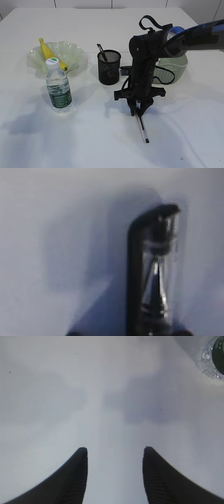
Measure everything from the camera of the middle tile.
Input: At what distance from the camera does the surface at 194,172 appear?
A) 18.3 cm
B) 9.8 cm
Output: B
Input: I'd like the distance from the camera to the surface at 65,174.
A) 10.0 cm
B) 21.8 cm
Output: A
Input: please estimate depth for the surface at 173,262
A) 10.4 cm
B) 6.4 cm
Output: A
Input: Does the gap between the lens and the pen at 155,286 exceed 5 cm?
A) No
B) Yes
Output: B
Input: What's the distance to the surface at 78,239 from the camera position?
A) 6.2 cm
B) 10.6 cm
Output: B
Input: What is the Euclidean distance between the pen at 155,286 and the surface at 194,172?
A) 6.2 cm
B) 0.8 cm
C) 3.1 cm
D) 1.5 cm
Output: C
